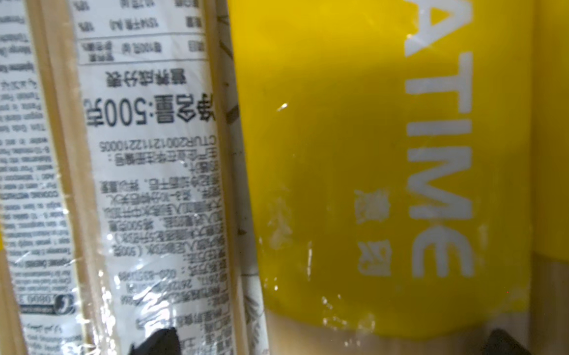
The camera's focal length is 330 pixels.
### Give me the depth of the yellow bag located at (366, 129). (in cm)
about 8.3 centimeters

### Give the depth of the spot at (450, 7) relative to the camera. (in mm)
about 72 millimeters

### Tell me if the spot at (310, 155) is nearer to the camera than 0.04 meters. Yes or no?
no

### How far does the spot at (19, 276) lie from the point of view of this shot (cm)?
about 13.2 centimeters

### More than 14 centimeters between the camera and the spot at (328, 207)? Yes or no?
no

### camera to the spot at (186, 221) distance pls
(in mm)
about 114 millimeters

